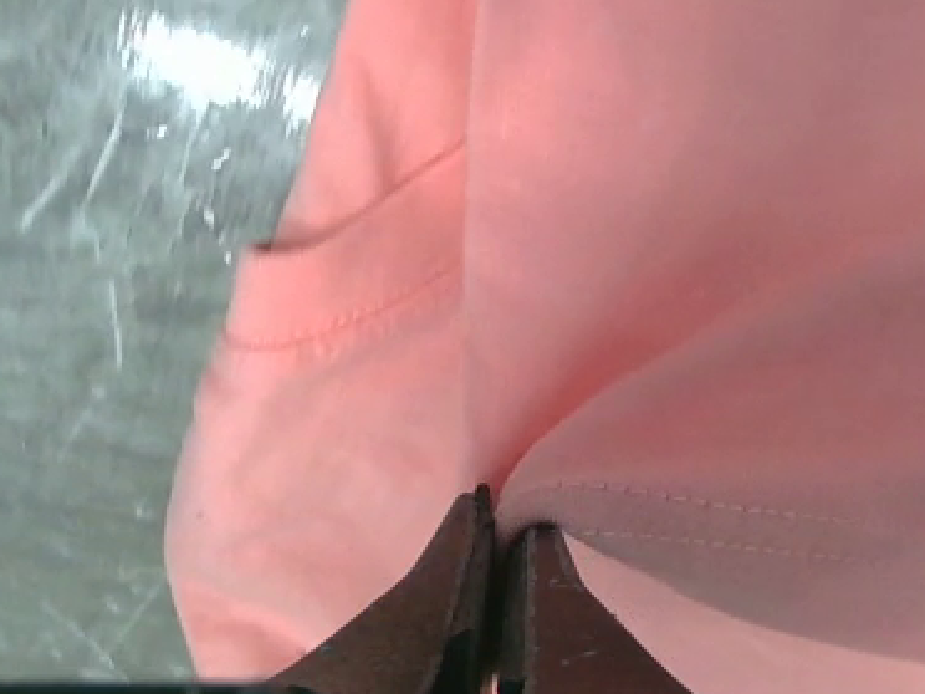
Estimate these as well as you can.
<question>How far forward until the jaws are level with the pink cloth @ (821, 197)?
A. 1.6 inches
B. 2.5 inches</question>
<answer>B</answer>
<question>Left of the end effector or right of it, where's the pink cloth?
A. left
B. right</question>
<answer>B</answer>
<question>Approach-axis distance from fingertips to the bare marble, please.
A. 1.1 inches
B. 3.3 inches
C. 1.9 inches</question>
<answer>B</answer>
<question>how much to nudge the hand left or right for the bare marble
A. right by 3.4 inches
B. left by 3.4 inches</question>
<answer>B</answer>
